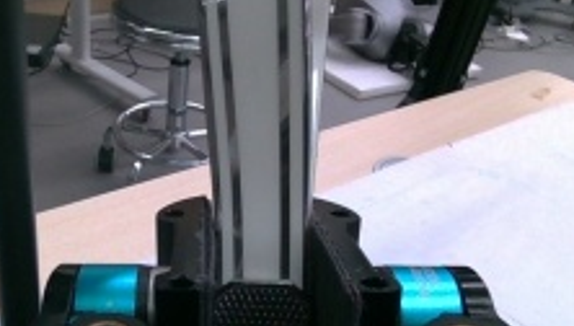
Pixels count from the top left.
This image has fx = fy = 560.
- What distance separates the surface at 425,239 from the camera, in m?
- Looks like 0.339 m.
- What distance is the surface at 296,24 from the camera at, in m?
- About 0.087 m from the camera.
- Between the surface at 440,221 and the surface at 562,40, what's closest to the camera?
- The surface at 440,221 sits closer.
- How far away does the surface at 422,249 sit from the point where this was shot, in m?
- Estimated at 0.331 m.
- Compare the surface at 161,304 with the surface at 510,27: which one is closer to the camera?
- The closer one is the surface at 161,304.
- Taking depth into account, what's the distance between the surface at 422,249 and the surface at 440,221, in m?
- roughly 0.035 m
